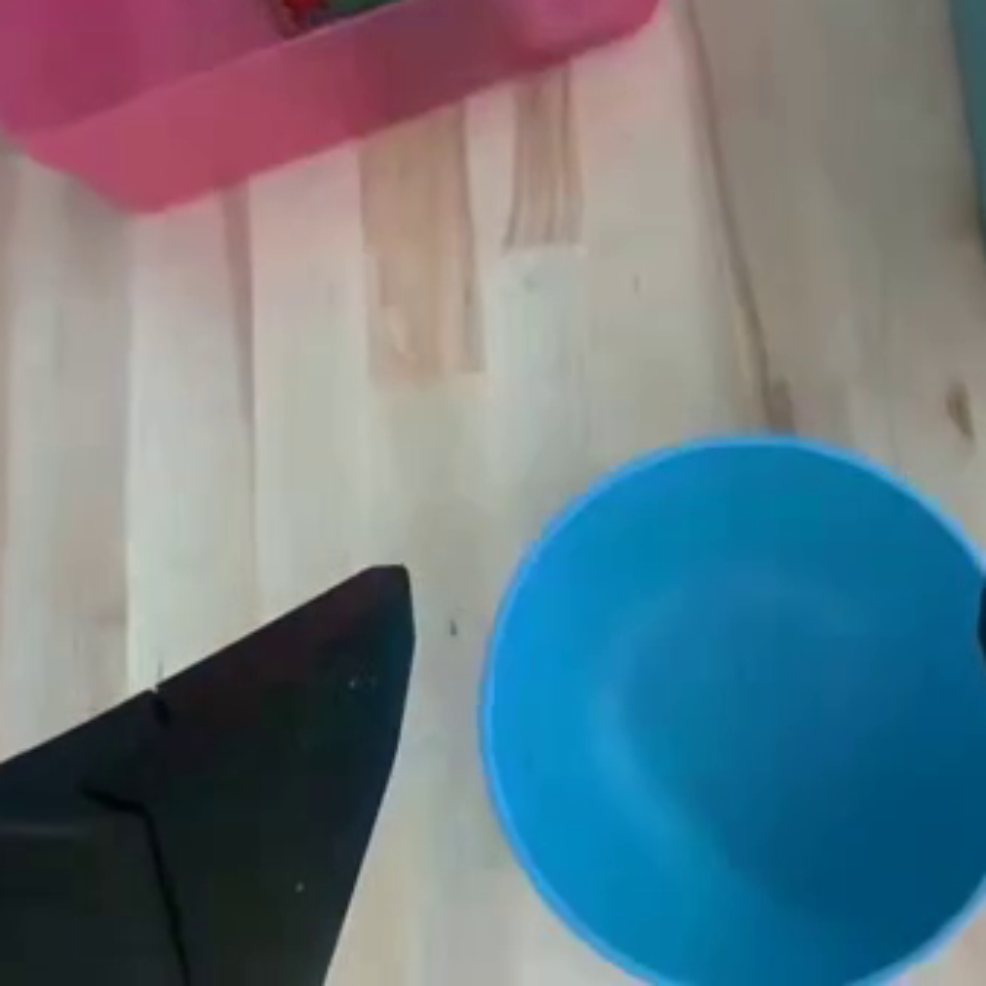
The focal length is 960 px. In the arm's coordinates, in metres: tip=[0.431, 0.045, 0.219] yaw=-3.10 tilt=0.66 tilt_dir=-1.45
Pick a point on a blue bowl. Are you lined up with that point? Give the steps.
Blue bowl: at (756, 700)
Where the gripper would land if lowered straight down: (700, 704)
Offset right in the image ≈ 0.019 m
Offset up in the image ≈ 0.001 m
Image right, in the arm's axes = (cos(yaw), sin(yaw)) = (cos(-3.10), sin(-3.10)) = (-0.999, -0.042)
Image up, in the arm's axes = (-sin(yaw), cos(yaw)) = (0.042, -0.999)
Move = offset right · image right + offset up · image up = 0.019 · (-0.999, -0.042) + 0.001 · (0.042, -0.999) = (-0.019, -0.002) m
Goal = tip + move = (0.431, 0.045) + (-0.019, -0.002) = (0.412, 0.043) m
Distance to move = √((-0.019)² + (-0.002)²) = 0.019 m
Lined up (within 0.02 m)? 0.019 < 0.02, so yes
